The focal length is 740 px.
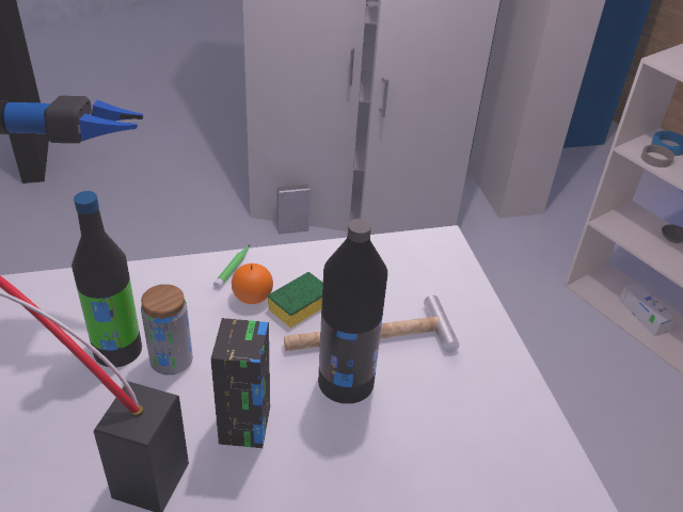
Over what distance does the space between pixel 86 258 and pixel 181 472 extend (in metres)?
0.322

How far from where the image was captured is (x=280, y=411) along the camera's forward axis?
1.111 meters

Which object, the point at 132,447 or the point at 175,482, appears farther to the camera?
the point at 175,482

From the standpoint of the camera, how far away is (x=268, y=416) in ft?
3.601

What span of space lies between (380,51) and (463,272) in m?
1.060

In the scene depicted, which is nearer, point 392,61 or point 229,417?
point 229,417

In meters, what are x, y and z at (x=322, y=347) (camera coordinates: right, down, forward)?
(-0.027, 0.133, 1.081)

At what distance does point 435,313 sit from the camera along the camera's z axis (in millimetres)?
1251

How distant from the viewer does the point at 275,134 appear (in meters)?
2.683

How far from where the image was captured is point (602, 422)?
7.459 ft

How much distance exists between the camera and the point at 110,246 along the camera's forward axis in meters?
1.039

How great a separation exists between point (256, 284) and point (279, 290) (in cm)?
4.3

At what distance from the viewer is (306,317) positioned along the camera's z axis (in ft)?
4.122

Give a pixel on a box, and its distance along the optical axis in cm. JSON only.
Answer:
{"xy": [241, 382], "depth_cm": 96.6}

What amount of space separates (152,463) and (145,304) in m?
0.255

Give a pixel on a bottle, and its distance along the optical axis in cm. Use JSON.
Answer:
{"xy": [105, 288], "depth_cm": 105.0}

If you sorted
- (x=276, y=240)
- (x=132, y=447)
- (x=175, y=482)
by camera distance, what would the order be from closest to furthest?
1. (x=132, y=447)
2. (x=175, y=482)
3. (x=276, y=240)

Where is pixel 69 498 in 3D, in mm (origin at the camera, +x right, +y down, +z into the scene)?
(-361, 323, 984)

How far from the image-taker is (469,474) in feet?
3.429

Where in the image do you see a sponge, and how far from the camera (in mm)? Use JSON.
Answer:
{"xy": [297, 300], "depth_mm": 1242}
